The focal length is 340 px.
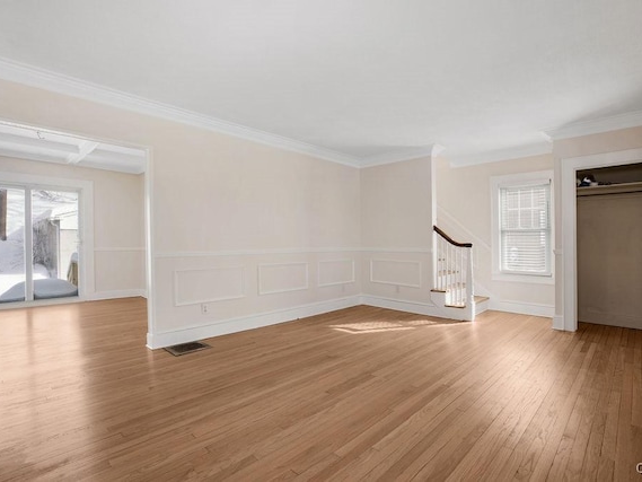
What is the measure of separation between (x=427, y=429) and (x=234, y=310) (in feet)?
9.66

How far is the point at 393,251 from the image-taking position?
230 inches

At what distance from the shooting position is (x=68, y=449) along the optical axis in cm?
194

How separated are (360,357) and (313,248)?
2.35 m

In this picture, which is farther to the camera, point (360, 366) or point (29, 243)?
point (29, 243)

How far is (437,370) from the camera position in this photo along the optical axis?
10.2 ft

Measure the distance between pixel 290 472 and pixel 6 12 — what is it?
10.9 ft

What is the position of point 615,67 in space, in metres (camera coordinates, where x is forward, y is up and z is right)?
(2.93, 1.50, 2.54)

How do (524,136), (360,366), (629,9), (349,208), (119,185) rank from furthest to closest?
(119,185)
(349,208)
(524,136)
(360,366)
(629,9)

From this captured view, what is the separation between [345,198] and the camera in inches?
239

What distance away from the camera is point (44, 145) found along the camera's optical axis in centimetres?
545

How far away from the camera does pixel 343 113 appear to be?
4.00 m

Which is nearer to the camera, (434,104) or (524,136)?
(434,104)

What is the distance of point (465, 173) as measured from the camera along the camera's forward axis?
617cm

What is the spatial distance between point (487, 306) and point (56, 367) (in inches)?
235

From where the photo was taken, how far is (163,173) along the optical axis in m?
3.80

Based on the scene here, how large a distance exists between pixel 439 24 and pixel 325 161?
11.4 feet

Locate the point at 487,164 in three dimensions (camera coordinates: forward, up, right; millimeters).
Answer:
(5882, 1334, 2898)

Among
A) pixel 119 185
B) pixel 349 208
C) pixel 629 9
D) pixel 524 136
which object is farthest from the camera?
pixel 119 185

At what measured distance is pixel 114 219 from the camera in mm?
7305

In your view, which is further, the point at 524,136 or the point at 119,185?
the point at 119,185

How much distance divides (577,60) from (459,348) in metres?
2.90

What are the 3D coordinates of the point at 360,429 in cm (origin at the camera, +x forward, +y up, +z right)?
(215, -120, 25)
